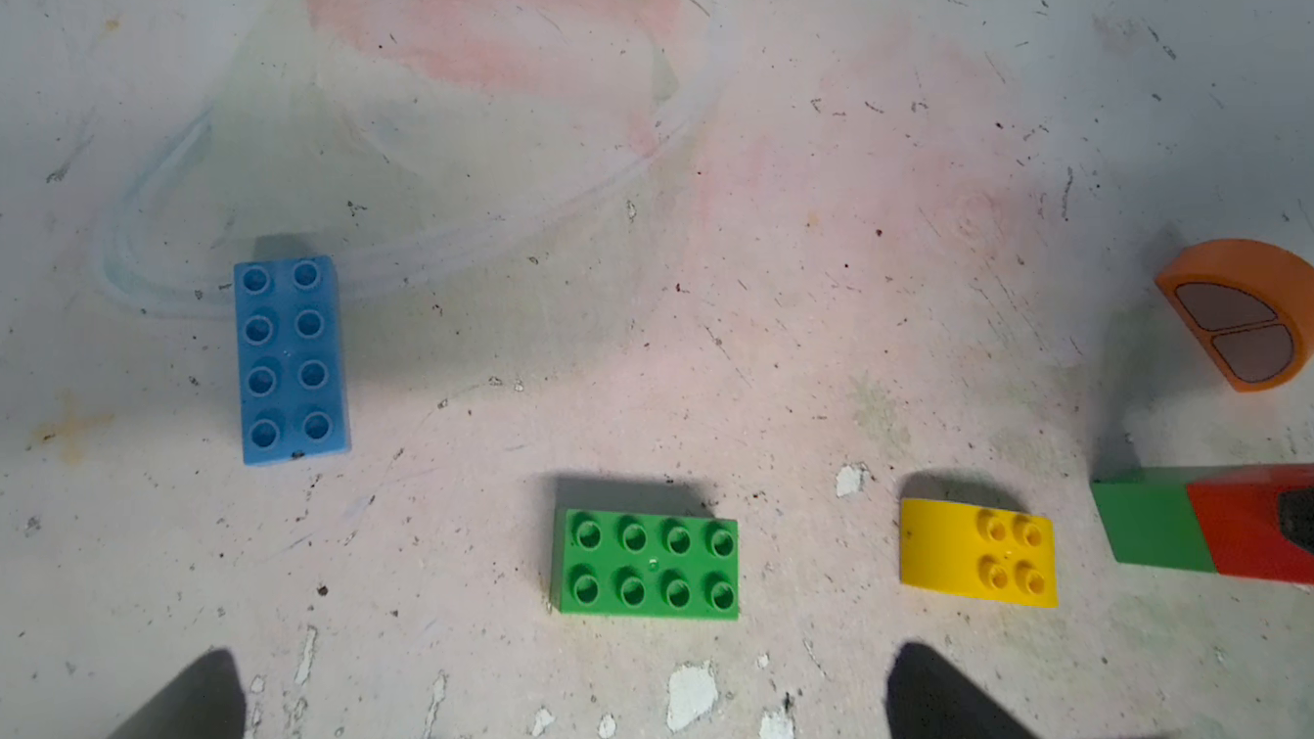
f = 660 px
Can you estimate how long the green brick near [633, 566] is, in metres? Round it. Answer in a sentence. In real life, the green brick near [633, 566] is about 0.07 metres long.
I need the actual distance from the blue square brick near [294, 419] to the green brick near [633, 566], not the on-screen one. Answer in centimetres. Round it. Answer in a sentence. Between the blue square brick near [294, 419] and the green brick near [633, 566], the distance is 12 centimetres.
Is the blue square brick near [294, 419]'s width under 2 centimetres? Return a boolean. false
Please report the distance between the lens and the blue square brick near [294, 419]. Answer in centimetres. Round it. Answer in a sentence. The blue square brick near [294, 419] has a depth from the camera of 22 centimetres.
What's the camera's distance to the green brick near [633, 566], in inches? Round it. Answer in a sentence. The green brick near [633, 566] is at a depth of 9 inches.
